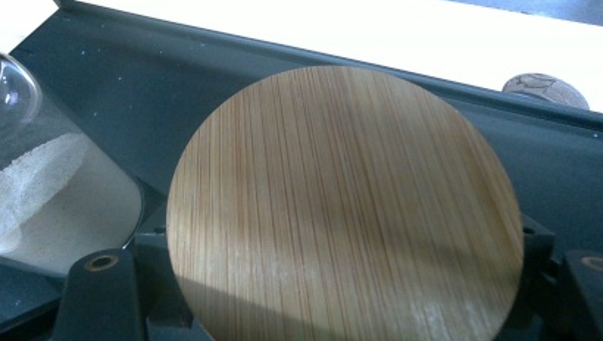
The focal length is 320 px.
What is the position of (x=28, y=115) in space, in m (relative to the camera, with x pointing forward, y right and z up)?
(0.087, -0.076, 0.015)

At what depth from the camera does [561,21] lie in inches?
8.61

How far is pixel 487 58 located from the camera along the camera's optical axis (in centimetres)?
20.4

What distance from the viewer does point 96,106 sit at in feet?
0.616

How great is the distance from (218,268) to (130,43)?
8.21 inches

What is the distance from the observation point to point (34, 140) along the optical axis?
90mm

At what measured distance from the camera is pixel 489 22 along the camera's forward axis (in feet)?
0.722

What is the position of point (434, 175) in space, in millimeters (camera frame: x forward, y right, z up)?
(71, 29, -1)

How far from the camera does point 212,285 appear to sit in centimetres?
6.2

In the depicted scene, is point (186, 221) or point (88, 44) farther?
point (88, 44)

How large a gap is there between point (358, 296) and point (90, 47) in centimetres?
24.1

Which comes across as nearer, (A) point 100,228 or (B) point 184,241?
(B) point 184,241

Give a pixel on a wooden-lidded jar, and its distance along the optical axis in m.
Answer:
(346, 209), 0.068 m

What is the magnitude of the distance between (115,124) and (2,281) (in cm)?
9.0

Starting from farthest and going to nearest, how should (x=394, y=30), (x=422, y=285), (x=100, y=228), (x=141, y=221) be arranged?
1. (x=394, y=30)
2. (x=141, y=221)
3. (x=100, y=228)
4. (x=422, y=285)

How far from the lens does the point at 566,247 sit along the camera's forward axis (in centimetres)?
13.7

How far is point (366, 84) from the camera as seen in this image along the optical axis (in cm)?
8.2

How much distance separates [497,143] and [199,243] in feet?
0.528
